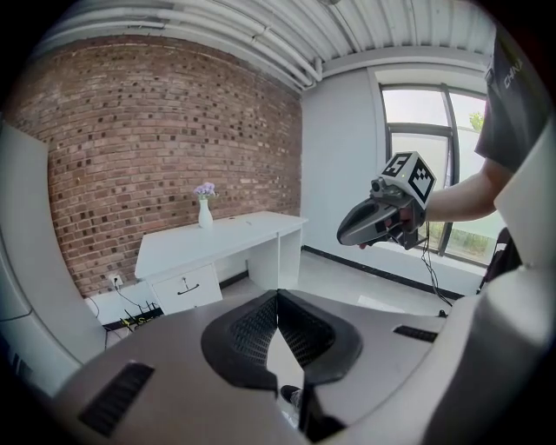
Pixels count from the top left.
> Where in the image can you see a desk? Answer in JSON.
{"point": [221, 238]}
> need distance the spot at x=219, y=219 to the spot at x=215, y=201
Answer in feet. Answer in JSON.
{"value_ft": 0.6}
